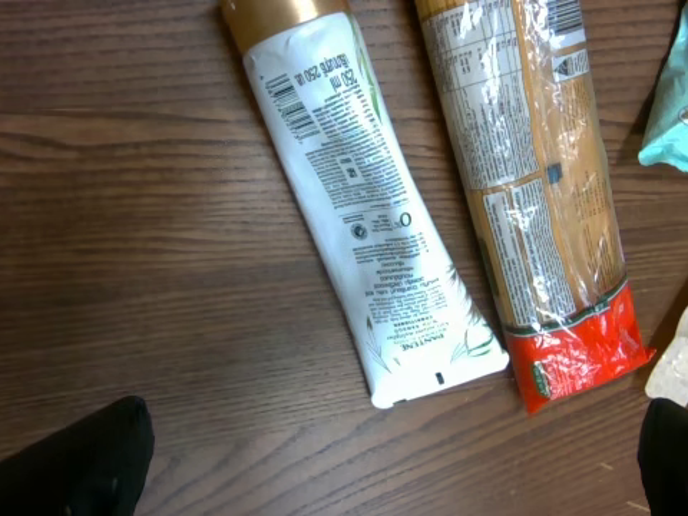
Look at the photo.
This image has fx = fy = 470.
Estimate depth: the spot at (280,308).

~238 millimeters

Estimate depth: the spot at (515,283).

~232 millimeters

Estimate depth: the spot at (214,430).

~243 millimeters

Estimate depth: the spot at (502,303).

~244 millimeters

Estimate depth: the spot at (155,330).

~226 millimeters

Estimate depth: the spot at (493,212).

~224 millimeters

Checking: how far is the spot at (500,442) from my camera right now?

~290 millimeters

